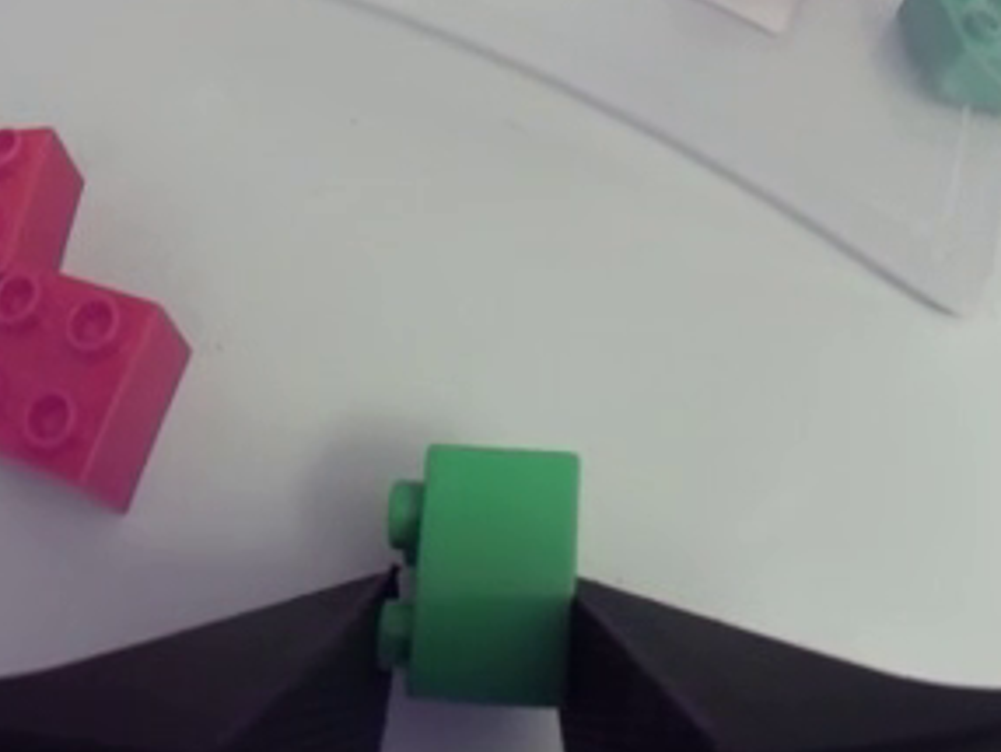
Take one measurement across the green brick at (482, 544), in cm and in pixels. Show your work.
Actual size ~ 3.2 cm
Edge pixels: (468, 700), (491, 449)
Size in the image = sqrt((491 - 468)**2 + (700 - 449)**2) = 252 px
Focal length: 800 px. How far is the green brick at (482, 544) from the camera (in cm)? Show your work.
Distance from the camera = focal length * actual size / size in the image = 800 * 3.2 / 252 = 10.2 cm
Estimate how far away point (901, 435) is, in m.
0.137
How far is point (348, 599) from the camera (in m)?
0.089
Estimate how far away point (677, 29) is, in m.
0.169
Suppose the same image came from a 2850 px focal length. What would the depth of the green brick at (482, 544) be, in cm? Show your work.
Distance from the camera = focal length * actual size / size in the image = 2850 * 3.2 / 252 = 36.2 cm
